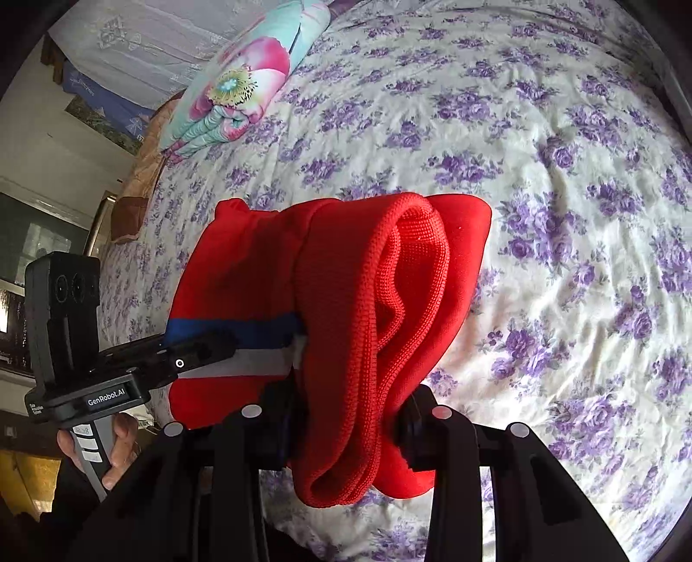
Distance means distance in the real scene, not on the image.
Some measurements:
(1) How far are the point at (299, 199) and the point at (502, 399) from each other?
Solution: ~0.28 m
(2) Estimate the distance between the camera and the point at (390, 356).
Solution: ~0.08 m
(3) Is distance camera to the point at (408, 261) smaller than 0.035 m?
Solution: nope
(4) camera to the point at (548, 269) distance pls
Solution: ~0.15 m
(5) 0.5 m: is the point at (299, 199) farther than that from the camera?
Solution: nope
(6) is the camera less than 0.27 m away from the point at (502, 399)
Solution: yep
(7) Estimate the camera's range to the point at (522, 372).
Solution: ~0.15 m
